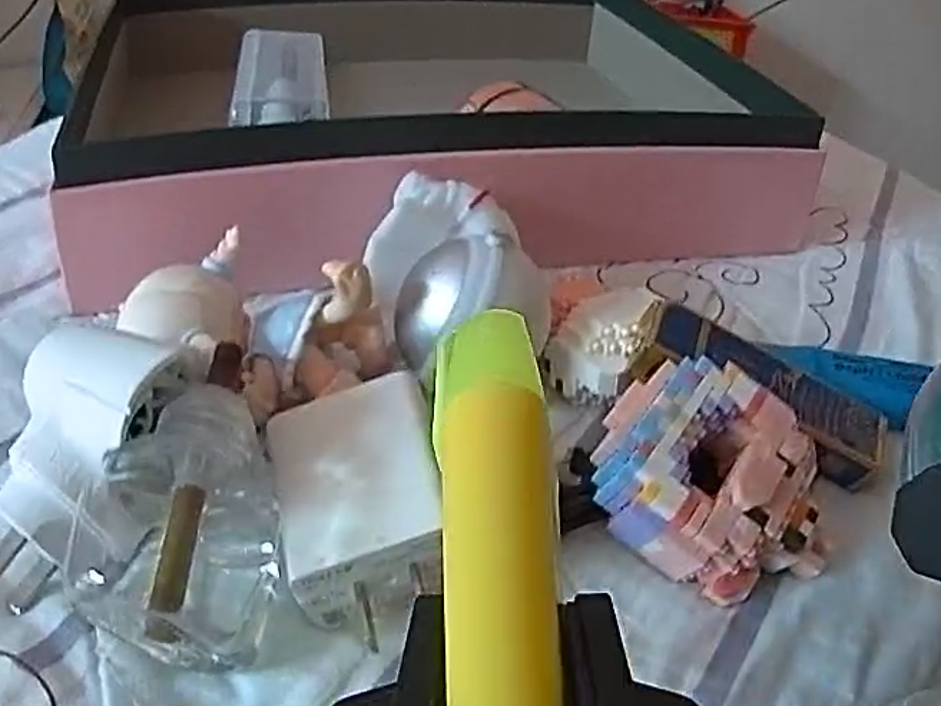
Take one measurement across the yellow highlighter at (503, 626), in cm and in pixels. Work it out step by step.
Physical span ≈ 1.3 cm
Edges: (445, 629), (558, 624)
Span in pixels = √((558 − 445)² + (629 − 624)²) = 113 px
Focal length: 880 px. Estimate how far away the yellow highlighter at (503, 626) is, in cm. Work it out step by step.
Depth = focal length × physical span / span in pixels = 880 × 1.3 / 113 = 10.1 cm
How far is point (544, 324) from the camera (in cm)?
24.6
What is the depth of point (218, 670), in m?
0.172
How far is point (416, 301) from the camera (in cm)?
23.9
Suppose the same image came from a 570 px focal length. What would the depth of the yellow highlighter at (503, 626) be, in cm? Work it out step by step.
Depth = focal length × physical span / span in pixels = 570 × 1.3 / 113 = 6.6 cm
